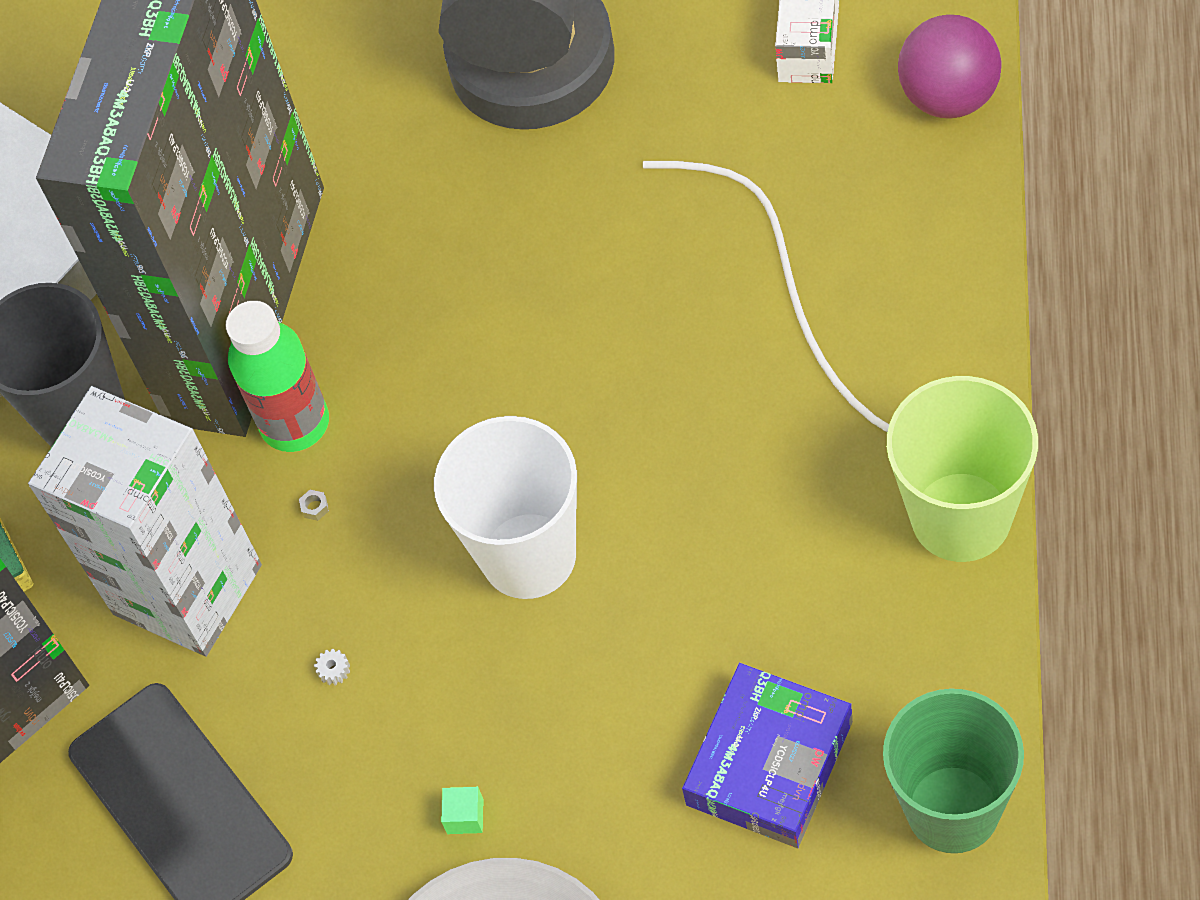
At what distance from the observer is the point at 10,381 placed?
1.73 metres

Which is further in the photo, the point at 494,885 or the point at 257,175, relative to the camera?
the point at 257,175

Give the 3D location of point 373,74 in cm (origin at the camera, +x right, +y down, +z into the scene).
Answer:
(-15.4, -25.6, 188.3)

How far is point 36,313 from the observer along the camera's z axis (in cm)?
172.1

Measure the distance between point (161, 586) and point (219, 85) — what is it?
0.969 feet

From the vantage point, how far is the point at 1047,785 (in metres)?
2.46

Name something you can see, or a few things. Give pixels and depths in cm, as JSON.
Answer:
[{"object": "cube", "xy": [462, 810], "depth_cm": 160.5}]

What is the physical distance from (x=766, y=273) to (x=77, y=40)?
0.52 metres

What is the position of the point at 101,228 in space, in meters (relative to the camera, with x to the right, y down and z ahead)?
(-0.280, -0.124, 1.553)

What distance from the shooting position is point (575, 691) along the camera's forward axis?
1655mm

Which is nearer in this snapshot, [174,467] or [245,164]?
[174,467]

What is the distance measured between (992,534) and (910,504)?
5.6 centimetres

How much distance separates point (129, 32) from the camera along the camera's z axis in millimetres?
1556

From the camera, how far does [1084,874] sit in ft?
7.94

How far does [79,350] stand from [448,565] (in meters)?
0.28

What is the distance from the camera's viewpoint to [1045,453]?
2.62m

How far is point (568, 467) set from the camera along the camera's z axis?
1.62 meters
